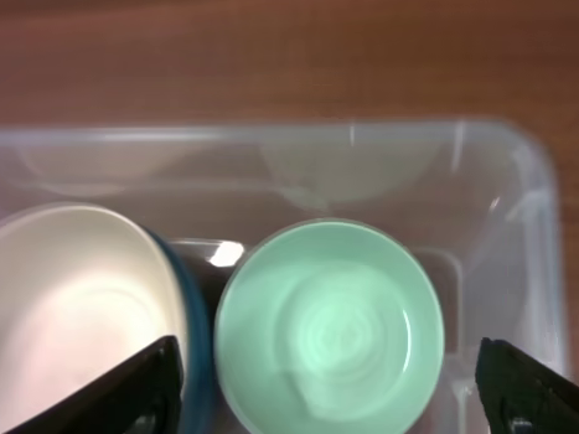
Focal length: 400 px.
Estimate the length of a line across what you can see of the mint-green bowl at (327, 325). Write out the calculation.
Physical span ≈ 11.6 cm
Opposite edges: (216, 327), (443, 327)
Apparent span = 443 - 216 = 227 px
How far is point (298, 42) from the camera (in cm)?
36.8
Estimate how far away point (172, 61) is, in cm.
38.7
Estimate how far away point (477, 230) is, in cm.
27.7
